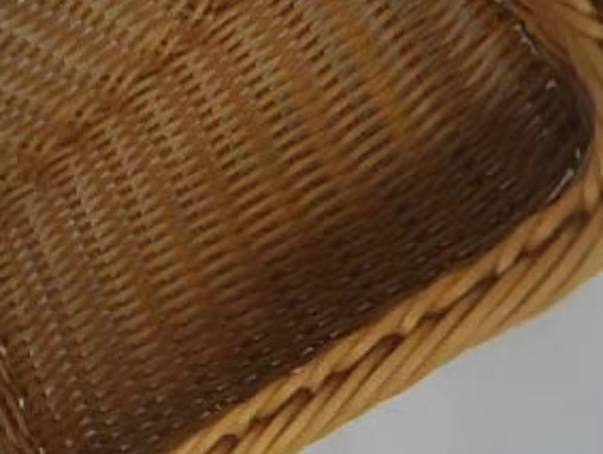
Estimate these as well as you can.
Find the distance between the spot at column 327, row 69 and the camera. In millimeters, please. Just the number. 371
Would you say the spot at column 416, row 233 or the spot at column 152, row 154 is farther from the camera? spot at column 152, row 154
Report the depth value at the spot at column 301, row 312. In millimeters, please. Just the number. 361
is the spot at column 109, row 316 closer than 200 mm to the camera no
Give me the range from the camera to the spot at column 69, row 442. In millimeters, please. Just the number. 403
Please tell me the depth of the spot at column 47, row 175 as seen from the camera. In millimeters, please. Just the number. 433
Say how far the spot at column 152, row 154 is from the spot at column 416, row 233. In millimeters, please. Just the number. 119
